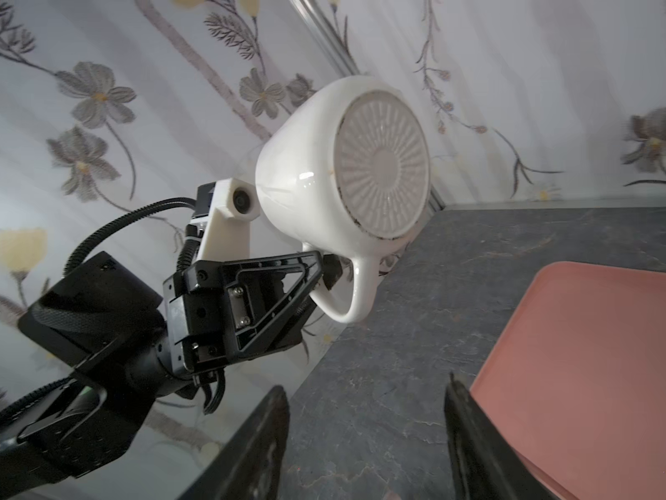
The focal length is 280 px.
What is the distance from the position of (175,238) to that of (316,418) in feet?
1.513

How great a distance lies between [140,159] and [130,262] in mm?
196

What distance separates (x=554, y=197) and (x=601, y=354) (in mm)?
346

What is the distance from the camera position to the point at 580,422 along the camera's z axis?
0.280 metres

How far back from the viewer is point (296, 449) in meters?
0.573

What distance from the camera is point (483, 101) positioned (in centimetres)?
51.1

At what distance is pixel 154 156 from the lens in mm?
616

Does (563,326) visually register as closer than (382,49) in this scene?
Yes

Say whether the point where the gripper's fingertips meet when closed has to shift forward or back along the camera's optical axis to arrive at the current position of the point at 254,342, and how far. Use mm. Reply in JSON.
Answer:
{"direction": "forward", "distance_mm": 104}

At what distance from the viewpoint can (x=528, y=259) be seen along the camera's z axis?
1.518 feet

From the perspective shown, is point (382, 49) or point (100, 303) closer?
point (100, 303)

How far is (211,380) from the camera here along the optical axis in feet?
0.775

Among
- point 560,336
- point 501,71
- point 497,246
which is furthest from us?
point 497,246

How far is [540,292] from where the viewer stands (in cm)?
40.2

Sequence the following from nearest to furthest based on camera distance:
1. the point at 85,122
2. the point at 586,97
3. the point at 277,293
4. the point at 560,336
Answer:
the point at 277,293 → the point at 560,336 → the point at 586,97 → the point at 85,122

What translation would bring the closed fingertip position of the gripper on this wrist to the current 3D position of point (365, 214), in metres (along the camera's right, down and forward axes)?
(0.006, -0.064, 0.040)

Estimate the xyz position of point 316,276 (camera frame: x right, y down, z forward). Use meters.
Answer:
(-0.009, 0.016, 0.191)

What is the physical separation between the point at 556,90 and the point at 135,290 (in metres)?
0.600

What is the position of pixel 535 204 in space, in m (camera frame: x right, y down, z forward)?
(0.434, -0.090, 0.552)

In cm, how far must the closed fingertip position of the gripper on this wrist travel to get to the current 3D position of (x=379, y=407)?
45.5

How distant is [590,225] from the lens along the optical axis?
1.366ft

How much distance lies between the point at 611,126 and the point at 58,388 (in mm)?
708

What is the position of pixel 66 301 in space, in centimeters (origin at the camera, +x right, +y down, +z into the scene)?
(-18.6, 3.4, 22.4)

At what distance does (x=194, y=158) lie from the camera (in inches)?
25.05

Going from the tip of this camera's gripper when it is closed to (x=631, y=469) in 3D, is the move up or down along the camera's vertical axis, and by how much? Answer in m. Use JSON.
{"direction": "down", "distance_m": 0.143}

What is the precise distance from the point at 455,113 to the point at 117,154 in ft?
2.262

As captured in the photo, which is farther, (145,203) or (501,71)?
(145,203)
